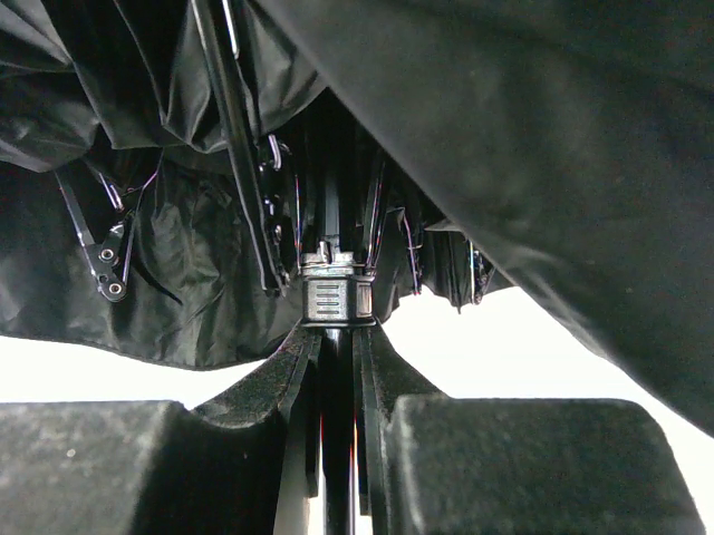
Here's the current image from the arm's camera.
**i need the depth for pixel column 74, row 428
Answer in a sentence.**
The photo places pixel column 74, row 428 at a depth of 3.3 cm.

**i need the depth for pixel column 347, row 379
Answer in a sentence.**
The photo places pixel column 347, row 379 at a depth of 12.2 cm.

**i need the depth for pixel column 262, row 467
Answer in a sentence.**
The photo places pixel column 262, row 467 at a depth of 5.4 cm.

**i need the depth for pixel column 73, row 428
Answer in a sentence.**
The photo places pixel column 73, row 428 at a depth of 3.3 cm.

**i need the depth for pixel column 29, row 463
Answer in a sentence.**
The photo places pixel column 29, row 463 at a depth of 3.1 cm.

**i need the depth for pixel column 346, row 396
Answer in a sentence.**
The photo places pixel column 346, row 396 at a depth of 12.1 cm.

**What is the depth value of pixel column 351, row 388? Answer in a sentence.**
The camera sees pixel column 351, row 388 at a depth of 12.1 cm.

